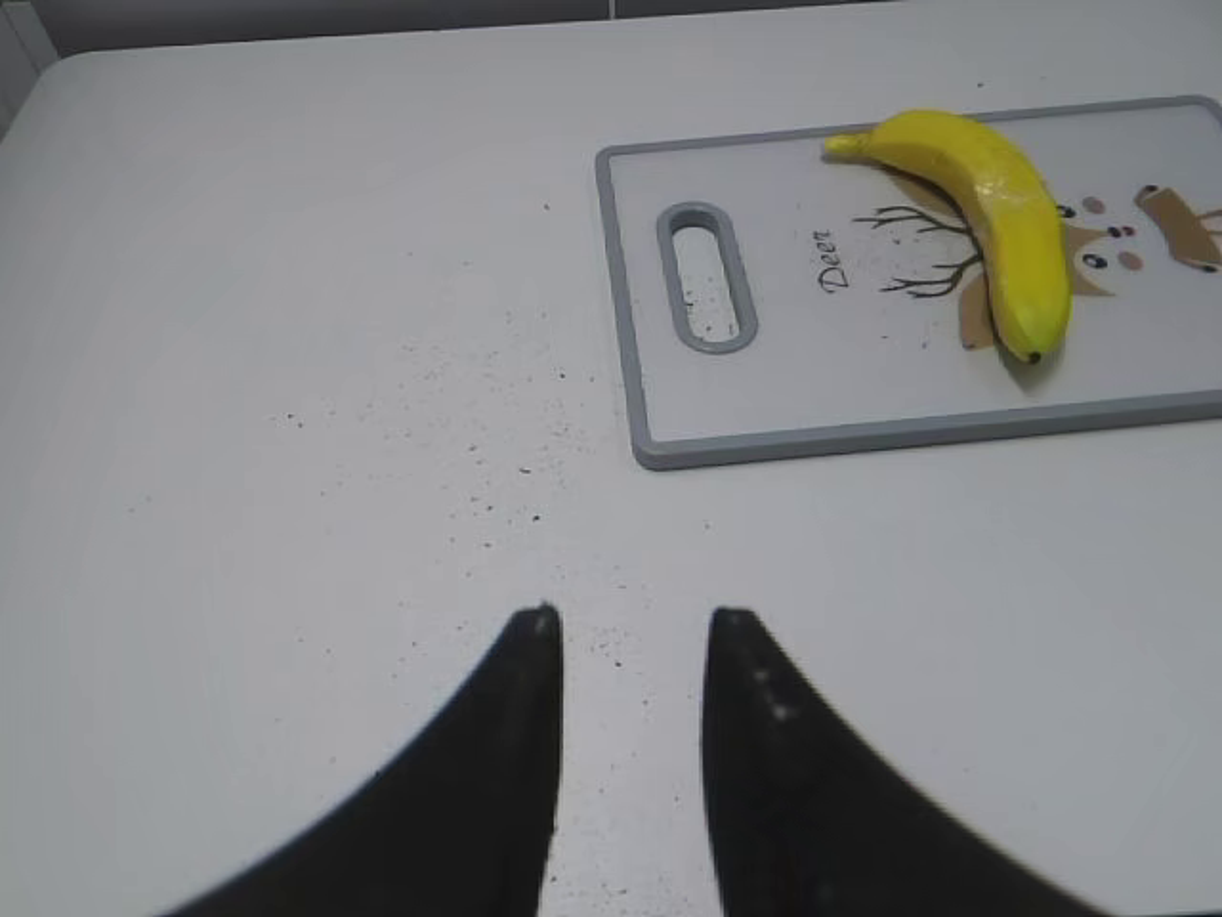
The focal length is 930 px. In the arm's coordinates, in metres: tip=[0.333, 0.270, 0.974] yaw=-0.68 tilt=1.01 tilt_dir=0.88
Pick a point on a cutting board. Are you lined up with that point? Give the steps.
Cutting board: at (804, 295)
Going straight down, the gripper lands: below the image
Offset right in the image ≈ 0.091 m
Offset up in the image ≈ 0.285 m
Image right, in the arm's axes = (cos(yaw), sin(yaw)) = (cos(-0.68), sin(-0.68)) = (0.778, -0.629)
Image up, in the arm's axes = (-sin(yaw), cos(yaw)) = (0.629, 0.778)
Move = offset right × image right + offset up × image up = 0.091 × (0.778, -0.629) + 0.285 × (0.629, 0.778) = (0.250, 0.164) m
Goal = tip + move = (0.333, 0.270) + (0.250, 0.164) = (0.583, 0.434) m
Distance to move = √(0.250² + 0.164²) = 0.299 m
Lined up (within 0.02 m)? 0.299 ≥ 0.02, so no
